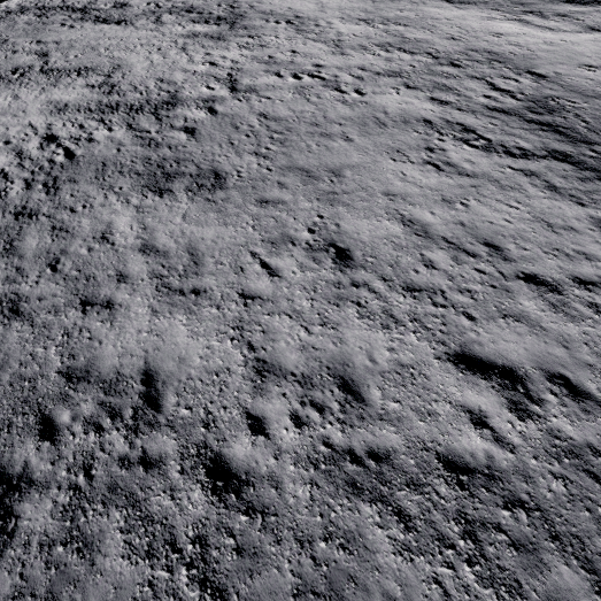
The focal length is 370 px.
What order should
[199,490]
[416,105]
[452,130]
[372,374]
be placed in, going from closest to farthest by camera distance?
1. [199,490]
2. [372,374]
3. [452,130]
4. [416,105]

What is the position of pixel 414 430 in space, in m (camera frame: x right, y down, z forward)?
(2.10, 2.36, 6.81)

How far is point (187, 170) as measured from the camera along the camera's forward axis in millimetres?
13604

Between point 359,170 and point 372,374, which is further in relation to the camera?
point 359,170

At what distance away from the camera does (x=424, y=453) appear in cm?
654

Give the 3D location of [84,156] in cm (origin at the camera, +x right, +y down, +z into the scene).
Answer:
(-870, -586, 1493)

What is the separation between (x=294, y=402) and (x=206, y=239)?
5901mm

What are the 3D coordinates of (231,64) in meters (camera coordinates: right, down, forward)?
(-3.96, -13.73, 20.77)

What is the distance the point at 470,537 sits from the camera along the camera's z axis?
18.5 feet

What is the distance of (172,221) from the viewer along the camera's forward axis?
38.4ft

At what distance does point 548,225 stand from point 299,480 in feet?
31.2

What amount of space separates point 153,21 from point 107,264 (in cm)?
2885

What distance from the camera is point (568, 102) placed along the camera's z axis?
14.7 m

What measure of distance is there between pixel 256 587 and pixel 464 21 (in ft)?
101

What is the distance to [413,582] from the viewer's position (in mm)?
5363

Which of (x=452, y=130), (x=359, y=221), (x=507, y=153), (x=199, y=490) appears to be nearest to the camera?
(x=199, y=490)

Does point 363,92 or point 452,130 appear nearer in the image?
point 452,130

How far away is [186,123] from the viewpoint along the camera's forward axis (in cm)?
1620

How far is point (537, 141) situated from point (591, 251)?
5.95m

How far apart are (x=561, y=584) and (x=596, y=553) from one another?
0.74 meters

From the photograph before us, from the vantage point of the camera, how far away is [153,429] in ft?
24.2

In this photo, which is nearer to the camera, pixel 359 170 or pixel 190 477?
pixel 190 477

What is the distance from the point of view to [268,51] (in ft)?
71.9
